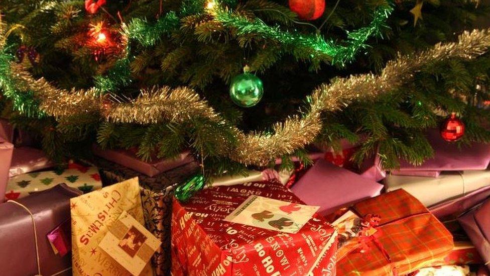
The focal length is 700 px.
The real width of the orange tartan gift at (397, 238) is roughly 18.8 centimeters.
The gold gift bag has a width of 14.4 centimeters.
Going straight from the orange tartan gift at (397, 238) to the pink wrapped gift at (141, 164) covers 45.8 centimeters.
